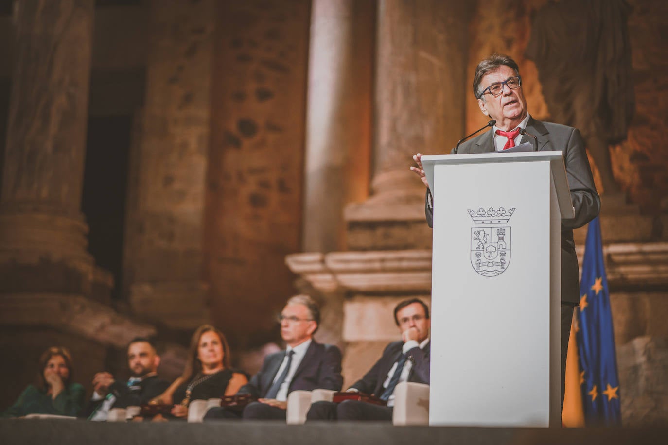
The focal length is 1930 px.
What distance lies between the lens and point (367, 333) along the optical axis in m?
13.3

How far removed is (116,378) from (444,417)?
12.0 m

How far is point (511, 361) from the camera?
5.18 metres

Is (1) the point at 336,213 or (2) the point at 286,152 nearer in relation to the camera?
(1) the point at 336,213

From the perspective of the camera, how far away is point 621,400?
37.4 ft

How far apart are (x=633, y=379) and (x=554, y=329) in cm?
625

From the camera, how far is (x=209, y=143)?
21187mm

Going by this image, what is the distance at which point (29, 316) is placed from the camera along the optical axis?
1517 centimetres

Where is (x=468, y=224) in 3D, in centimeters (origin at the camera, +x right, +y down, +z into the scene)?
(38, 0, 543)

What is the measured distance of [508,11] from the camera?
1609cm

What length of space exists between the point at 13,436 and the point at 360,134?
41.7 feet

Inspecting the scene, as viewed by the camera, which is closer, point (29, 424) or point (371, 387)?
point (29, 424)

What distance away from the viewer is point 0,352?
49.6 ft

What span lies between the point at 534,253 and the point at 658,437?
2.10m

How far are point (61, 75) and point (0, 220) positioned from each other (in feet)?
5.06

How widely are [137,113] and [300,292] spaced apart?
5.58 m

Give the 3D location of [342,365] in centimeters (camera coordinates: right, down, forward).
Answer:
(6, 95, 1288)

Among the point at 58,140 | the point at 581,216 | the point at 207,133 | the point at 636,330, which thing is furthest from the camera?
the point at 207,133

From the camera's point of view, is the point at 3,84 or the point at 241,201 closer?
the point at 241,201

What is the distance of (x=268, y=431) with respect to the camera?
4539mm

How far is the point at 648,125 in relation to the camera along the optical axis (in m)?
15.5

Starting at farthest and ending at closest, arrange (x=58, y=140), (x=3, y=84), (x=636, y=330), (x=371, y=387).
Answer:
(x=3, y=84) → (x=58, y=140) → (x=636, y=330) → (x=371, y=387)

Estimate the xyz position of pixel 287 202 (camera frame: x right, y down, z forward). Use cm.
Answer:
(-52, -22, 2147)
